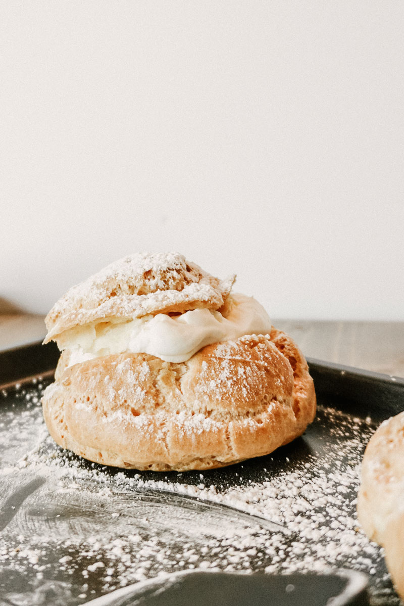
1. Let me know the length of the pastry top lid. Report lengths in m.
About 0.057 meters.
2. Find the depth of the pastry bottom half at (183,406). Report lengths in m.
I'd say 0.242 meters.
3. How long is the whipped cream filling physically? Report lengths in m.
0.063 meters end to end.
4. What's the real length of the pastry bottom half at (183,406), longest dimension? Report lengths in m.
around 0.078 meters
